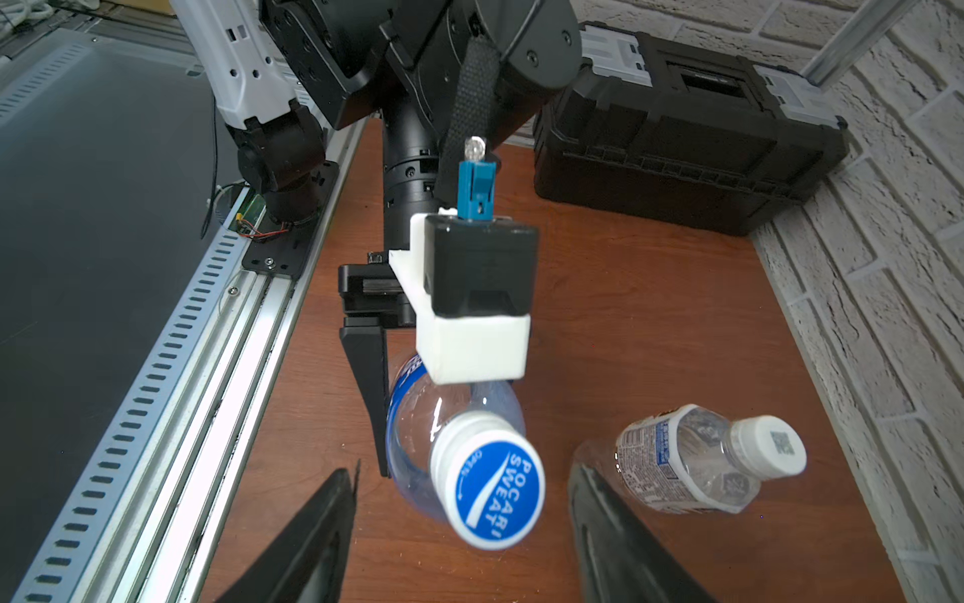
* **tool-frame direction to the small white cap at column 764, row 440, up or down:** down
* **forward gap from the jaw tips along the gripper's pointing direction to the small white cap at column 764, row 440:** 9.2 centimetres
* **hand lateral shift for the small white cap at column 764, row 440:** right by 18.8 centimetres
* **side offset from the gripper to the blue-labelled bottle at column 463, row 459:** left by 0.1 centimetres
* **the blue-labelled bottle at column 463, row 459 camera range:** 9.7 centimetres
